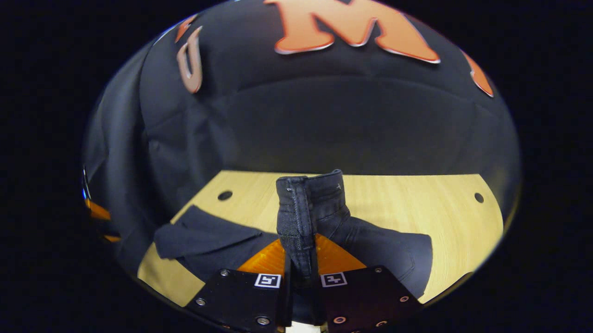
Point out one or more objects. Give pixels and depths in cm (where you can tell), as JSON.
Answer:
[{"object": "jeans", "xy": [311, 208]}, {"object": "table", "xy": [417, 203], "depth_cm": 27.7}, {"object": "rounded mass", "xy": [394, 254], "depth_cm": 15.6}]

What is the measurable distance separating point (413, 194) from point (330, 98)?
350mm

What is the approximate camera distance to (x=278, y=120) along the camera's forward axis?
35.7 centimetres

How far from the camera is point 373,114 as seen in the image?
0.907ft

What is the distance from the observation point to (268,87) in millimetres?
295

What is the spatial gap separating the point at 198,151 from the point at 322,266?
1.970 ft

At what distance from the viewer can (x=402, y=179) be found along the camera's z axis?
360mm

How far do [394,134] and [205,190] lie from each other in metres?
0.62

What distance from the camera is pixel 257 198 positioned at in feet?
1.31

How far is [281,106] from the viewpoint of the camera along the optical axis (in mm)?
326

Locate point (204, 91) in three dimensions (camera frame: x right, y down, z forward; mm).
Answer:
(-297, -286, 338)

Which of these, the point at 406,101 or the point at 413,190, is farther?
the point at 413,190

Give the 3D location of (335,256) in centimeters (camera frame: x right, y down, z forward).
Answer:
(2.9, 7.5, 9.2)

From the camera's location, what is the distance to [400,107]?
241 mm

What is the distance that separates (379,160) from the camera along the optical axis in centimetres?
36.1

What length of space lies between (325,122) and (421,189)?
345 mm

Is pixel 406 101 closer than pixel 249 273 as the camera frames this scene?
No

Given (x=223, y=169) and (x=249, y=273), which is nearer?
(x=249, y=273)
